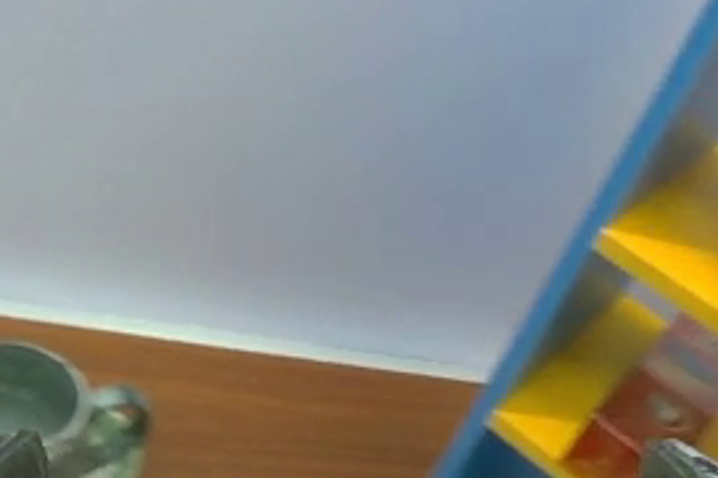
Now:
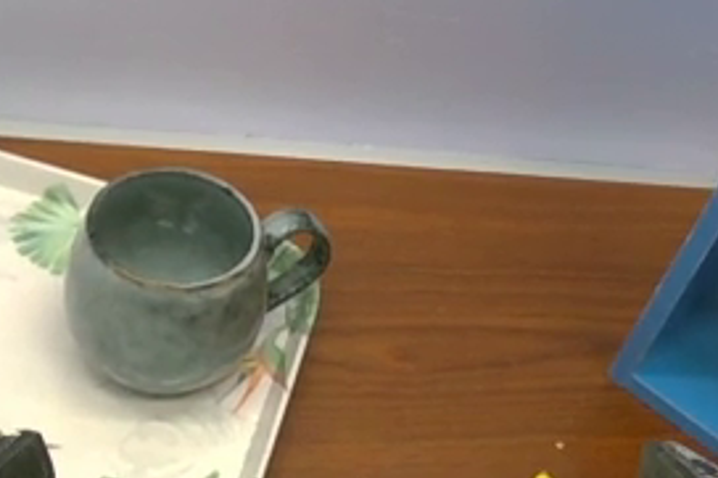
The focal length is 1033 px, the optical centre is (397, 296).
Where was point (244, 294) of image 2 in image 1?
[67, 458]
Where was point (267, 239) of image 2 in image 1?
[94, 409]
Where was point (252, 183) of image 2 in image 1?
[81, 355]
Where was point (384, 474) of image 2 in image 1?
out of view
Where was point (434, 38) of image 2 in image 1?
[262, 239]
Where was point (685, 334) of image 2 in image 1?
out of view
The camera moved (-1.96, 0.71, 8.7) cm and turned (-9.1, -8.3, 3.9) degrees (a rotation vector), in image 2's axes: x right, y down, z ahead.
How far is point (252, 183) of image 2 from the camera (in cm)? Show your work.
In image 1: (81, 355)
Lens distortion: small
With the camera's turn undone = (81, 355) rotated by (9.1, 8.3, -3.9) degrees = (237, 207)
Disparity in y = 207 - 183 = 24 px
Pixels from centre = 207 - 296 = -89 px
Depth = (focal length * move down - pixels from centre * move ahead) / disparity = (1033 * 0.71 - (-89) * 8.7) / 24 = (733.43 - (-774.3)) / 24 = 1507.73 / 24 = 62.8 cm
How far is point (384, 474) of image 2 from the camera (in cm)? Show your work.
In image 1: out of view, so can't triangulate
Depth by eye: about 51.9 cm
